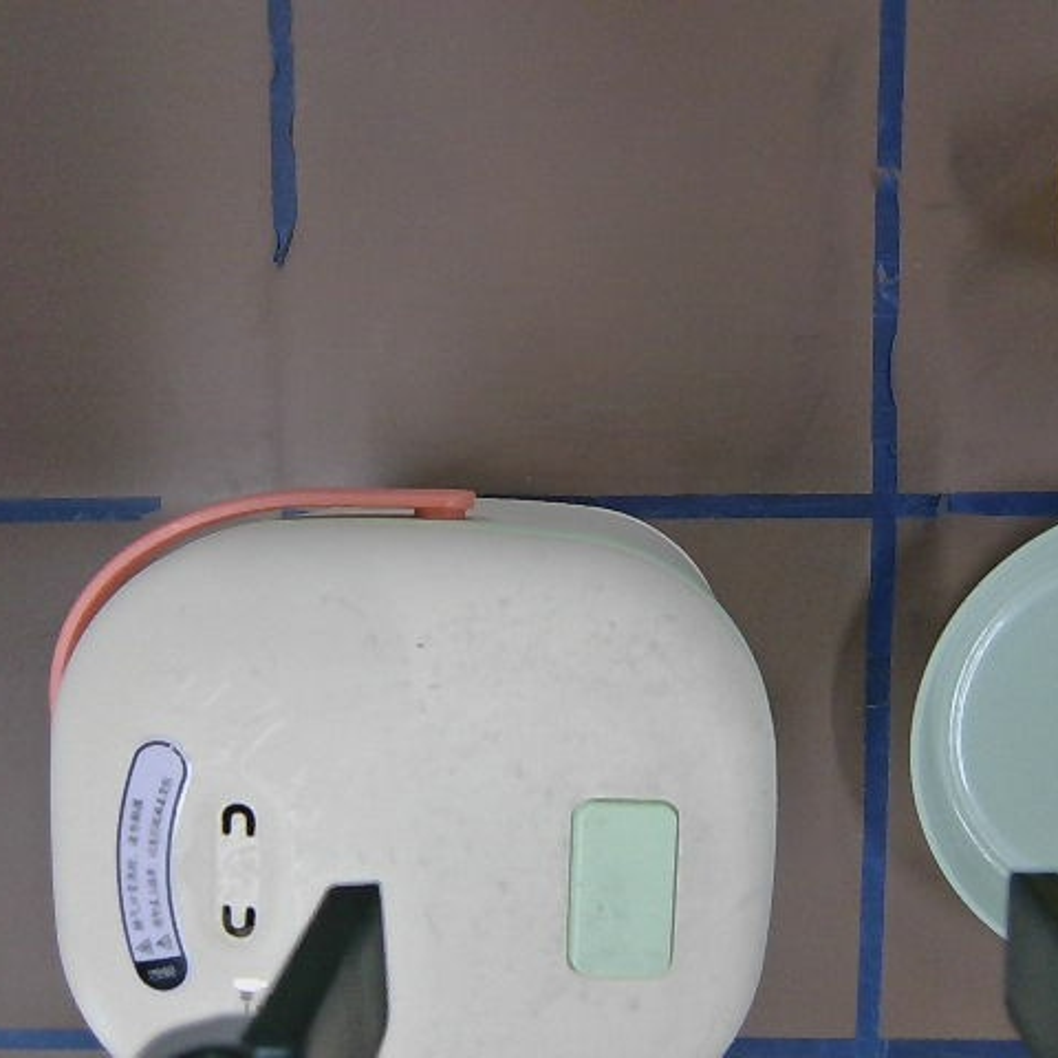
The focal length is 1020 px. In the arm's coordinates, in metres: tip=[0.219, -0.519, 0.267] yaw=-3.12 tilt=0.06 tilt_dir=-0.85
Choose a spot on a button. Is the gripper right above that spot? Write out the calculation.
Button: at (624, 838)
Where the gripper would land: (678, 753)
Offset right in the picture ≈ -0.013 m
Offset up in the picture ≈ -0.021 m
Picture right, in the arm's axes = (cos(yaw), sin(yaw)) = (cos(-3.12), sin(-3.12)) = (-1.000, -0.022)
Picture up, in the arm's axes = (-sin(yaw), cos(yaw)) = (0.022, -1.000)
Move = offset right × picture right + offset up × picture up = -0.013 × (-1.000, -0.022) + (-0.021) × (0.022, -1.000) = (0.013, 0.021) m
Goal = tip + move = (0.219, -0.519) + (0.013, 0.021) = (0.232, -0.498) m
Distance to move = √(0.013² + 0.021²) = 0.025 m
Lined up (within 0.02 m)? 0.025 ≥ 0.02, so no
